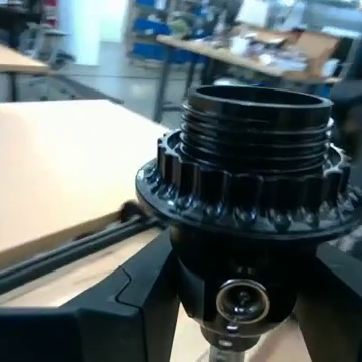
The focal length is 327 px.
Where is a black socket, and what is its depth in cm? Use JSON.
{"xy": [254, 172], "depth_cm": 6.5}
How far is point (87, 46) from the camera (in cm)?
456.1
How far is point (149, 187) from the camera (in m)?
0.07
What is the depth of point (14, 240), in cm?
51.9
